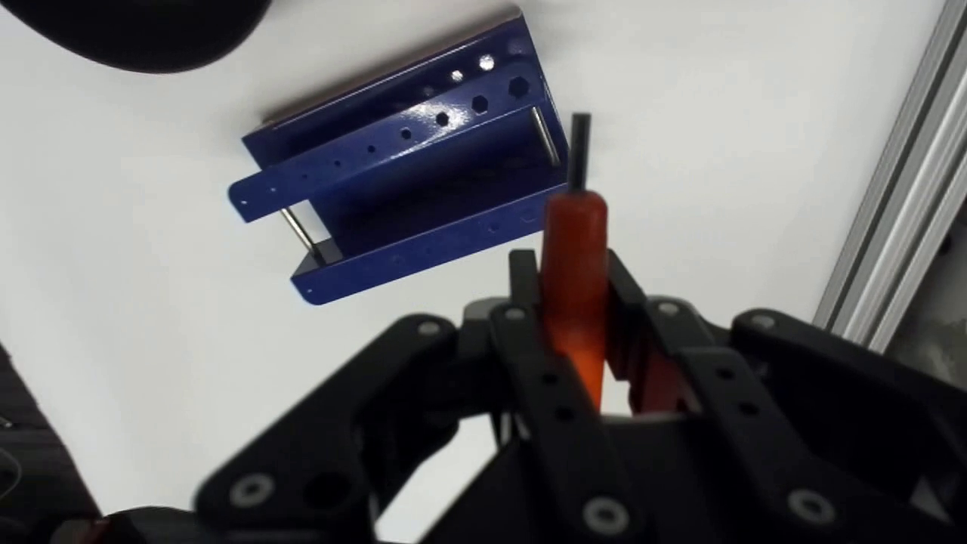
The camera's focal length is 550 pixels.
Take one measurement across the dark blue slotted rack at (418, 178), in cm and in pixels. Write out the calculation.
Physical span ≈ 12.0 cm
Edges: (365, 85), (446, 261)
Apparent span = √((446 − 365)² + (261 − 85)²) = 194 px
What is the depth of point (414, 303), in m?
0.455
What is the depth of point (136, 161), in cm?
41.9
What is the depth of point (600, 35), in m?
0.350
